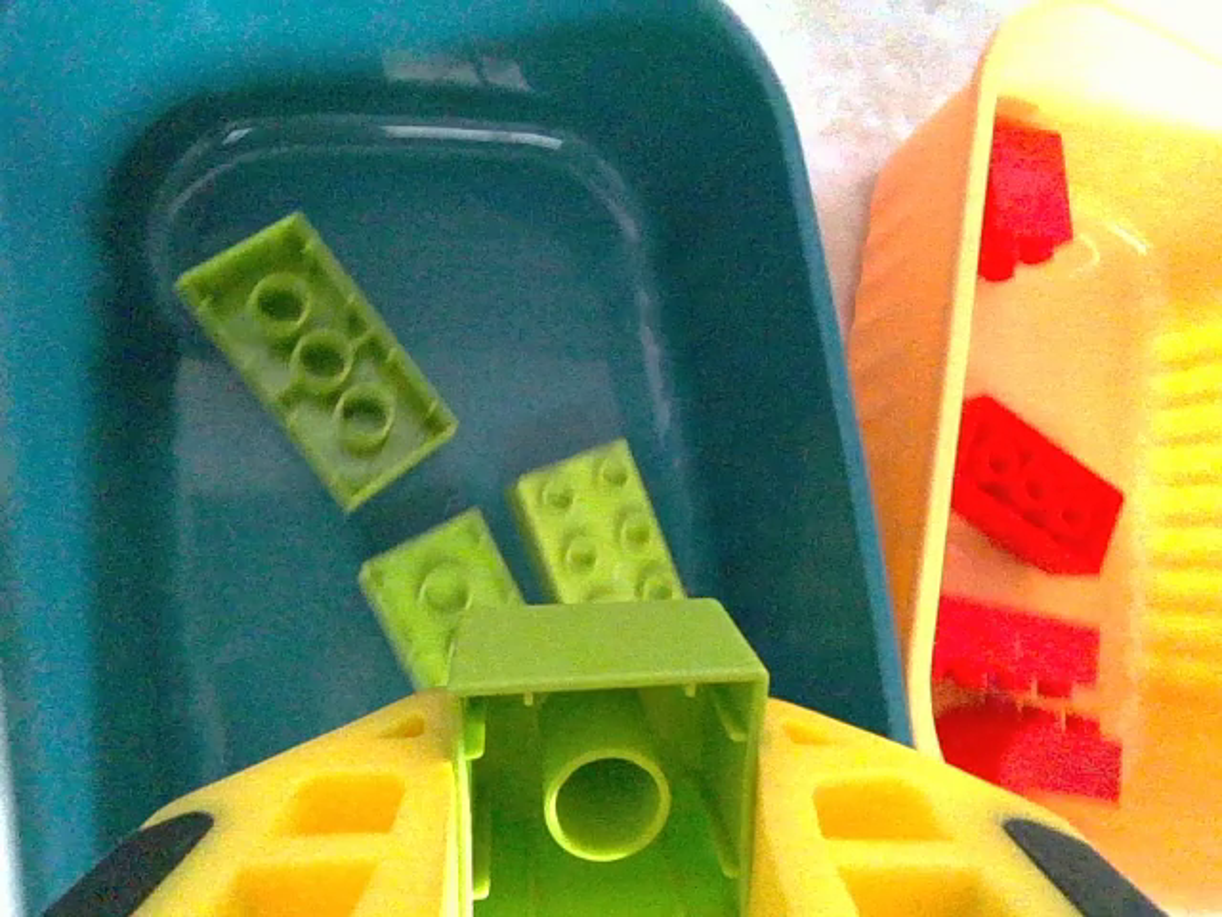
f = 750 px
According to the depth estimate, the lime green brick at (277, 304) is 18 cm from the camera.
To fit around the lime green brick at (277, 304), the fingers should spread 3 cm.
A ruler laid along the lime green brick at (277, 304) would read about 6 cm.
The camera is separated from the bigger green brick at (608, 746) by 8 cm.
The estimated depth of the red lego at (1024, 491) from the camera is 23 cm.
